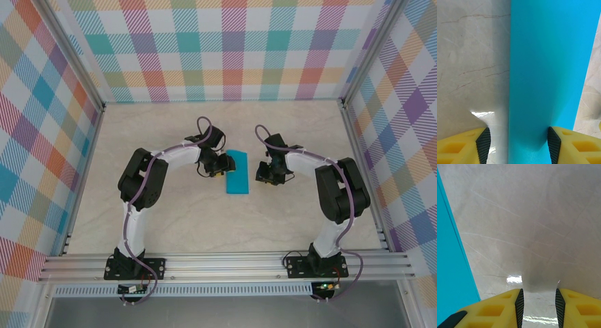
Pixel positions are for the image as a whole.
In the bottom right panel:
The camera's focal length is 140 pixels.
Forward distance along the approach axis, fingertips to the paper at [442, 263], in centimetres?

2.6cm.

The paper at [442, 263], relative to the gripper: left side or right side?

For the paper at [442, 263], it's left.

